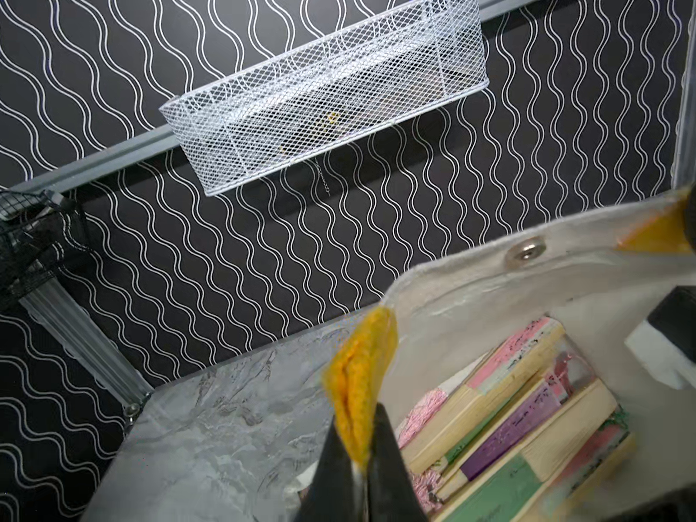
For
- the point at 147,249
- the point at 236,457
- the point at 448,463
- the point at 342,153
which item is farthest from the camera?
the point at 147,249

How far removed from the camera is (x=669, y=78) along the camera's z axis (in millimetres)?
462

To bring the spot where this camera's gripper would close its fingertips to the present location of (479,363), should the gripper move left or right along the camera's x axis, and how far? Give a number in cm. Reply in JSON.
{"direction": "right", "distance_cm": 11.6}

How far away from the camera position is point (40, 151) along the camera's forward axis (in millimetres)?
469

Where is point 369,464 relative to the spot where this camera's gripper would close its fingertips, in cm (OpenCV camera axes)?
(-0.1, -0.4, -3.0)

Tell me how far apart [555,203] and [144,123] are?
0.732m

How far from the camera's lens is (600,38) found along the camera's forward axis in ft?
1.430

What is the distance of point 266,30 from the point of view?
1.374ft

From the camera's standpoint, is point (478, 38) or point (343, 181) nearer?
point (478, 38)

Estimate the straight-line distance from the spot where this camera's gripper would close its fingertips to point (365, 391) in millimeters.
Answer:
18

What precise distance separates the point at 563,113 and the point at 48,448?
97.8cm

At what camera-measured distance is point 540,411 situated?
260 millimetres

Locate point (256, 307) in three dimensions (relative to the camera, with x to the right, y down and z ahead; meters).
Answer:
(-0.180, 0.085, 0.600)

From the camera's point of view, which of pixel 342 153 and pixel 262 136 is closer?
pixel 262 136

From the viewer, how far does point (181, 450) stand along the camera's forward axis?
467 mm

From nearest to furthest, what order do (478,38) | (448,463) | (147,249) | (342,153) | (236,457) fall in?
(448,463), (478,38), (236,457), (342,153), (147,249)

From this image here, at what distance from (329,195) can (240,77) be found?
0.233 m

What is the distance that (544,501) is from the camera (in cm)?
24.3

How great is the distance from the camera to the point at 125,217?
0.515 metres

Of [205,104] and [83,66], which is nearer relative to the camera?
[205,104]

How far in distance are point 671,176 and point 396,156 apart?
56.0 centimetres

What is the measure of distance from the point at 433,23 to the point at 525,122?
0.282 meters

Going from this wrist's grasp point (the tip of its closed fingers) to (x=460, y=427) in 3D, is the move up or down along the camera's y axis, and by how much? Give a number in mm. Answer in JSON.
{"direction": "down", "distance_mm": 93}

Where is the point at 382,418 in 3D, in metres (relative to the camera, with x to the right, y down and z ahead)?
(0.009, 0.039, 0.080)

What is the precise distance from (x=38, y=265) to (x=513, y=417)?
2.118ft

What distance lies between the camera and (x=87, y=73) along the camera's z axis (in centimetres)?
43.4

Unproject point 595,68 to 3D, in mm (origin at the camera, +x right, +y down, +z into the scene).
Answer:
(420, -305, 454)
